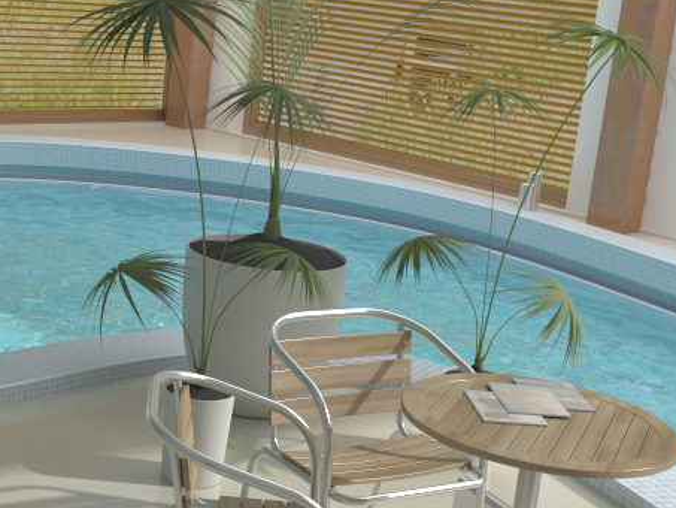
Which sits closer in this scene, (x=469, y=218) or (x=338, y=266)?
(x=338, y=266)

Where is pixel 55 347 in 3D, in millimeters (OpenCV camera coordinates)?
(-1210, 402, 5599)

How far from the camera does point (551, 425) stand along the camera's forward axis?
135 inches

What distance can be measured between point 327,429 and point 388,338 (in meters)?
0.62

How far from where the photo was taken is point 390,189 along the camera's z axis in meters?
11.0

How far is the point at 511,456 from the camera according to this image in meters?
3.15

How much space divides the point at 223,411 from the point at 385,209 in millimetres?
6763

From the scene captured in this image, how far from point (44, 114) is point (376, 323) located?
5.97 metres

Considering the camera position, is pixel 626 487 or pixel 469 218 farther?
pixel 469 218

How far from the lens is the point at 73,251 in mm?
8799

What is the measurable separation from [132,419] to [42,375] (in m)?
0.43

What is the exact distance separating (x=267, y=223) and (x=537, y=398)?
1.94 m

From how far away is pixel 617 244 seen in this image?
9539 millimetres

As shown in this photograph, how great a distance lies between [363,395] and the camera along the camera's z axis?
166 inches

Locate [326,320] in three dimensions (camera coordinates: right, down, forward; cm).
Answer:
(-5, 26, 520)

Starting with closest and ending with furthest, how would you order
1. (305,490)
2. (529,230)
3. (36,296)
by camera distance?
(305,490) < (36,296) < (529,230)

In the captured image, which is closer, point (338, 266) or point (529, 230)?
point (338, 266)

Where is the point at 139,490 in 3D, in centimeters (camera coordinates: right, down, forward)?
(-67, 80, 444)

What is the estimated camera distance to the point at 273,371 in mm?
3996

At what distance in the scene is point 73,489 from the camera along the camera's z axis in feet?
14.4

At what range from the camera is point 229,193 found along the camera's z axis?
11.5 meters

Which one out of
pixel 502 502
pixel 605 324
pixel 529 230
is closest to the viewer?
pixel 502 502

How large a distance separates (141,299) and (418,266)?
325cm
